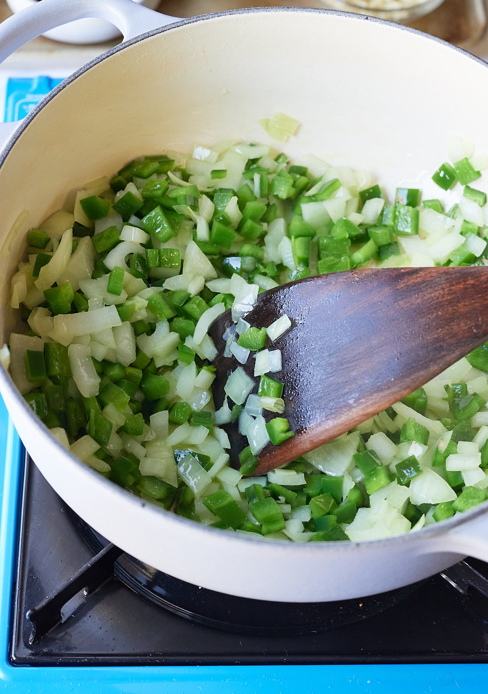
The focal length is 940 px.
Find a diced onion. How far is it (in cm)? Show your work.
Position in the image: (84, 323)
Endpoints: (51, 333), (118, 314)
Span in pixels = sqrt((118 - 51)^2 + (333 - 314)^2) = 70 px
Actual span: about 3.0 cm
Depth = focal length * actual span / span in pixels = 940 * 3.0 / 70 = 40.3 cm
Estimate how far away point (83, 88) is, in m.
0.401
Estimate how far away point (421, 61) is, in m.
0.423
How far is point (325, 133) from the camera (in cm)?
46.9
